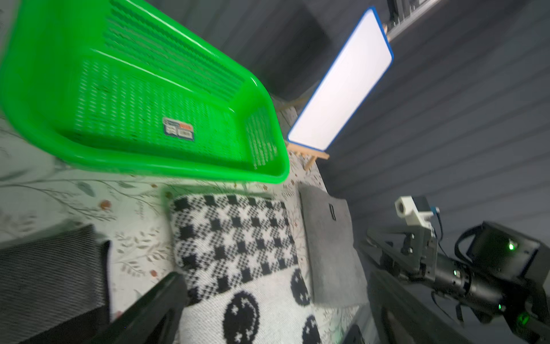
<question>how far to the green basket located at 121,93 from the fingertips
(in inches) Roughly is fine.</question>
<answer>Looks like 14in.</answer>
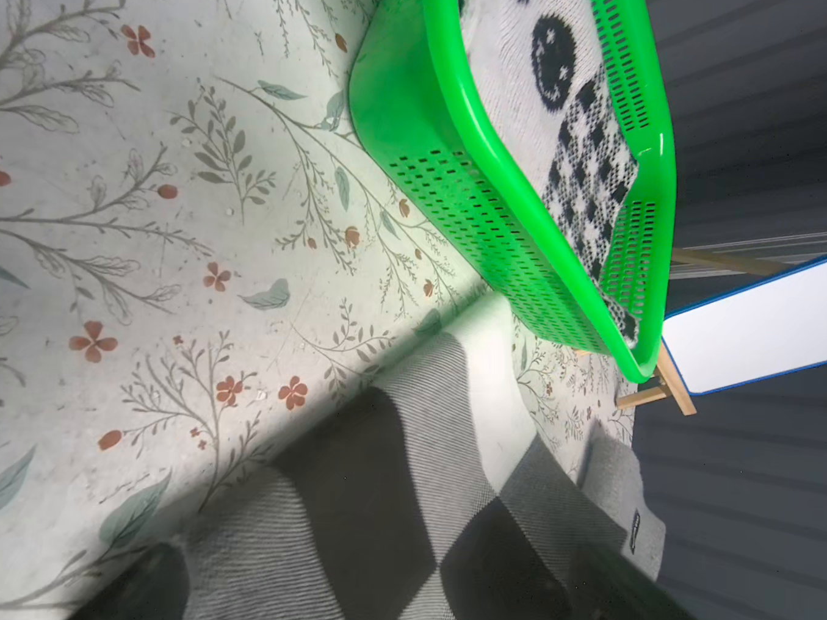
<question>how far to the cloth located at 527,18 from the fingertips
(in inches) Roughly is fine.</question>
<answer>Looks like 13in.</answer>
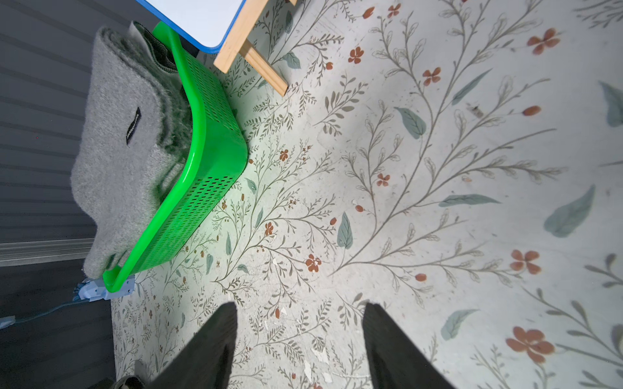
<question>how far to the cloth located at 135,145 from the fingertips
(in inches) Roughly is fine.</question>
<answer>Looks like 12in.</answer>
